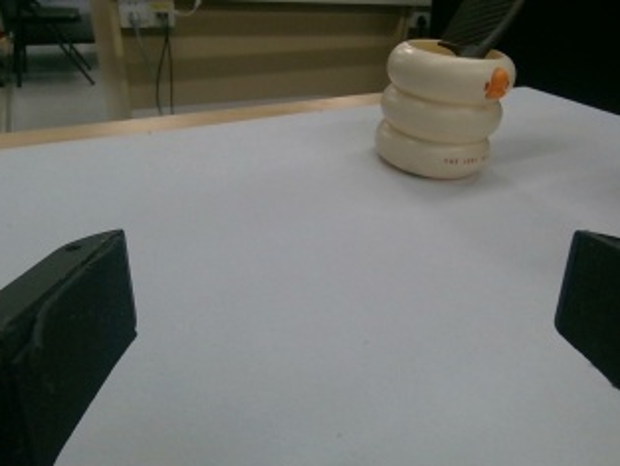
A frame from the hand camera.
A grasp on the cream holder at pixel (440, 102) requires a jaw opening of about 3.8 inches.
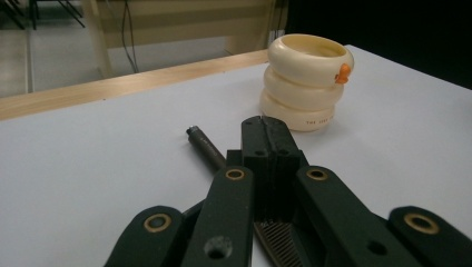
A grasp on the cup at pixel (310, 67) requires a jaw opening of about 3.8 inches.
